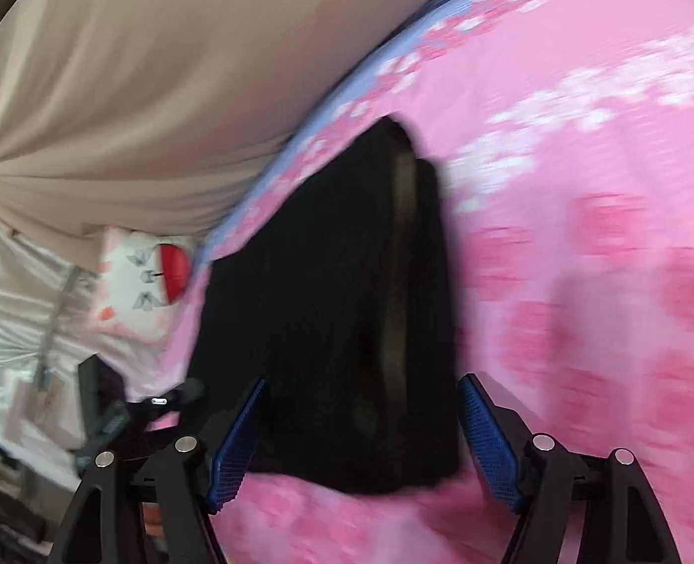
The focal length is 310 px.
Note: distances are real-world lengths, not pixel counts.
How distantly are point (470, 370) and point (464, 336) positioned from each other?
16 mm

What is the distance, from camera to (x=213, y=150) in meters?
0.540

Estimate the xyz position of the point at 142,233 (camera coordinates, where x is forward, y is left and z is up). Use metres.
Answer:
(0.821, 0.654, 0.165)

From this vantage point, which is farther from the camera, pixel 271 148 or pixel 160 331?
pixel 160 331

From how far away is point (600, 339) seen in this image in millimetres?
78

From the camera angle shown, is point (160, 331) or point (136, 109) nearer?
point (136, 109)

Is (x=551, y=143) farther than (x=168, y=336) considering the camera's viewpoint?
No

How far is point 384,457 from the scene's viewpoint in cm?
10.3

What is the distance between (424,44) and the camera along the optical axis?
31.1 cm

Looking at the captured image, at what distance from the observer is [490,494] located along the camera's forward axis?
0.082 m

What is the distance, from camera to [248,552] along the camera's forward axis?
156 millimetres

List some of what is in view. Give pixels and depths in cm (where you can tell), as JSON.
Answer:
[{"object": "pants", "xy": [322, 316]}, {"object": "white cartoon-face pillow", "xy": [138, 277], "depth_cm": 78.6}, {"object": "beige curtain", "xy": [138, 92], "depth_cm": 37.4}]

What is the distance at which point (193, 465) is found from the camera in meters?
0.064

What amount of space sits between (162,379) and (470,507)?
0.866 meters

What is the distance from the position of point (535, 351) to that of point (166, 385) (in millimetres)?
770

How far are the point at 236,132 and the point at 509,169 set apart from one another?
20.45 inches

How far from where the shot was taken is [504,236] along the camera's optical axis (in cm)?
12.8

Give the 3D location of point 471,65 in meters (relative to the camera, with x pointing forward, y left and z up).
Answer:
(0.215, -0.109, 0.202)
